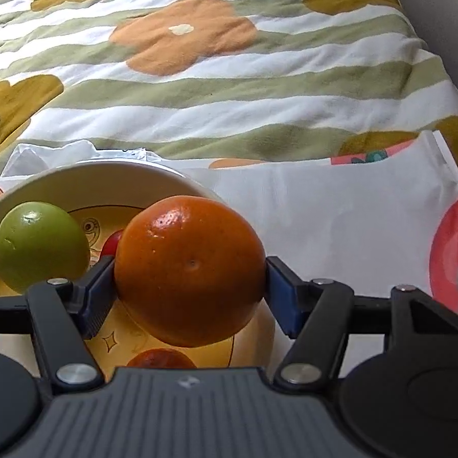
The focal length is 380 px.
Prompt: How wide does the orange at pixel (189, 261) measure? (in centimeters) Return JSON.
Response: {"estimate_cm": 5.1}

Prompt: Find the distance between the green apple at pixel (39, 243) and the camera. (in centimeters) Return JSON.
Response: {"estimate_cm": 19.2}

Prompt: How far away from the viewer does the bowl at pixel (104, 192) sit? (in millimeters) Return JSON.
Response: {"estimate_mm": 247}

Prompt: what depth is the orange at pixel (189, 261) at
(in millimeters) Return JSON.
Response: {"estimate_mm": 118}

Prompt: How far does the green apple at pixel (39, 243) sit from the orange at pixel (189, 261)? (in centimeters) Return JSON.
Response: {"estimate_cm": 11.0}

